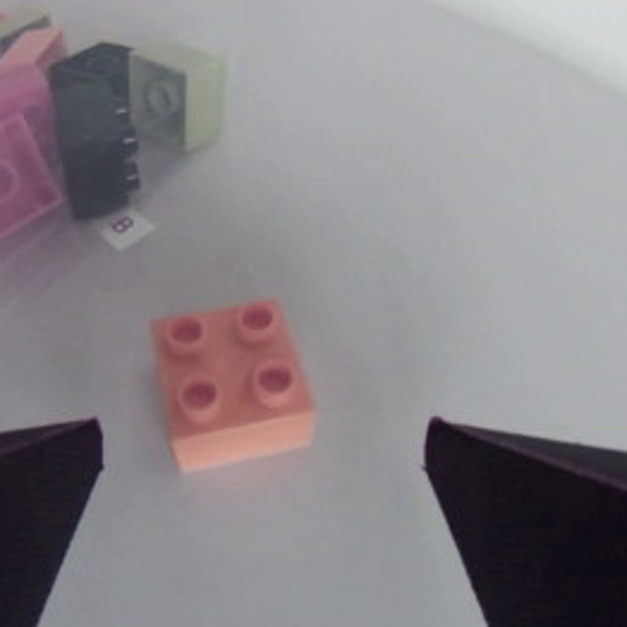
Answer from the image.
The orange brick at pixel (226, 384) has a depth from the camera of 11.7 centimetres.
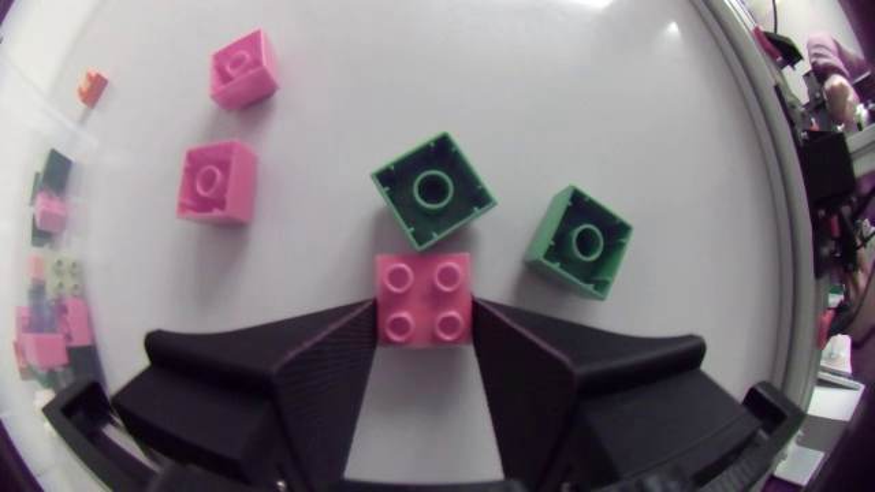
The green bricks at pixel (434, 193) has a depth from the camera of 11.2 centimetres.
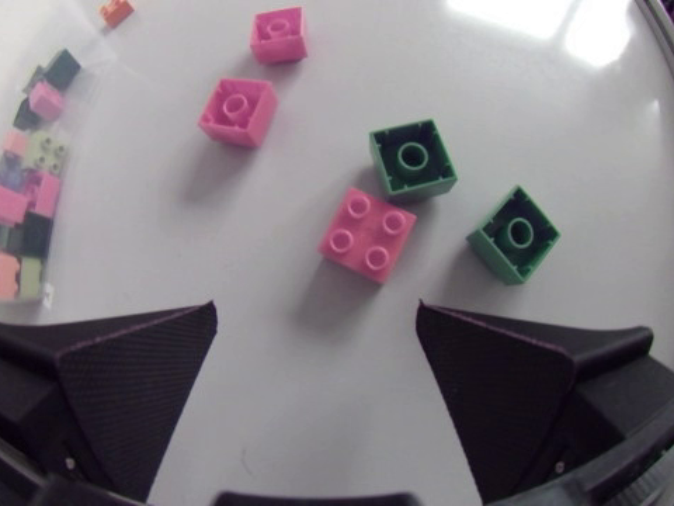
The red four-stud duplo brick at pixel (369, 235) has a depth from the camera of 12.9 centimetres.
